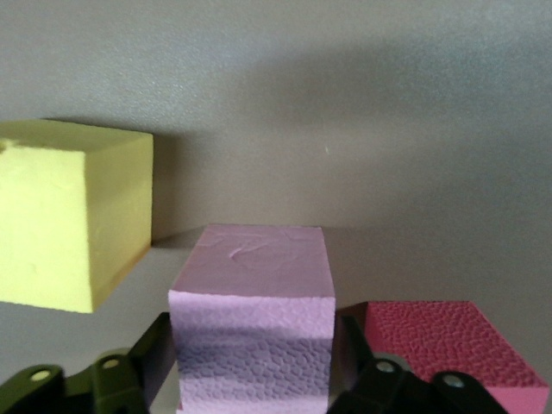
Of the red block seen at (448, 345) and the yellow block seen at (69, 216), the camera is farther from the red block.
The range from the camera to the point at (484, 100) is 15.3 centimetres.
The distance of the red block seen at (448, 345) from the pink block seen at (252, 345) is about 9.7 centimetres.
The z-distance from the camera to the pink block seen at (252, 345) is 12.3 centimetres.
The depth gap between the point at (94, 191) and the farther point at (446, 81) is 3.3 centimetres.
The point at (373, 29) lies at roughly 14.5 centimetres from the camera.
In camera coordinates, the point at (448, 379) has a depth of 10.1 centimetres.
